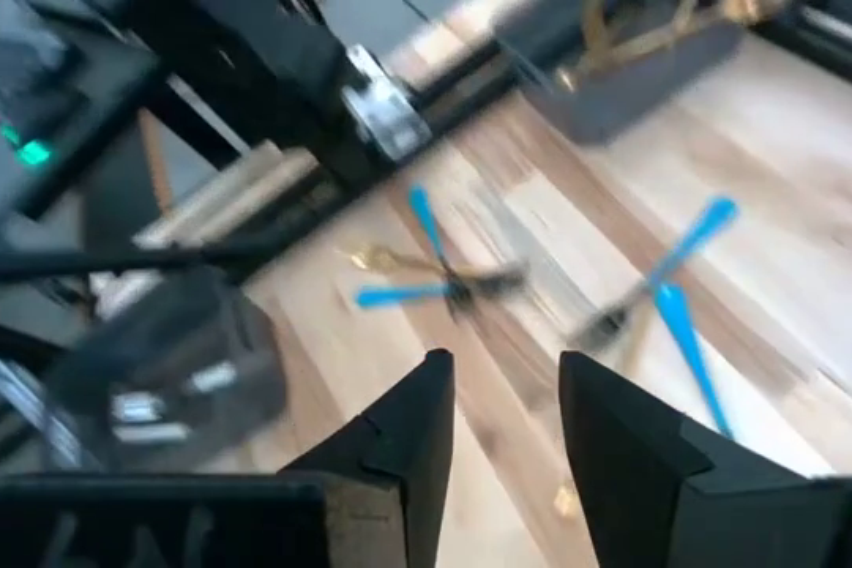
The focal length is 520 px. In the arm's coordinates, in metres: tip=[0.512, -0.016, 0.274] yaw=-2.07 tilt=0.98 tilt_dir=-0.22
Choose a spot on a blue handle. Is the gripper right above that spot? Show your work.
Blue handle: at (671, 302)
Where the gripper would land: (642, 529)
Offset right in the picture ≈ 0.047 m
Offset up in the picture ≈ 0.150 m
Picture right, in the arm's axes = (cos(yaw), sin(yaw)) = (cos(-2.07), sin(-2.07)) = (-0.479, -0.878)
Picture up, in the arm's axes = (-sin(yaw), cos(yaw)) = (0.878, -0.479)
Move = offset right * picture right + offset up * picture up = 0.047 * (-0.479, -0.878) + 0.150 * (0.878, -0.479) = (0.109, -0.113) m
New position = tip + move = (0.512, -0.016) + (0.109, -0.113) = (0.621, -0.129) m
Length of the move = sqrt(0.109^2 + (-0.113)^2) = 0.157 m
Lined up (within 0.02 m)? 0.157 >= 0.02, so no
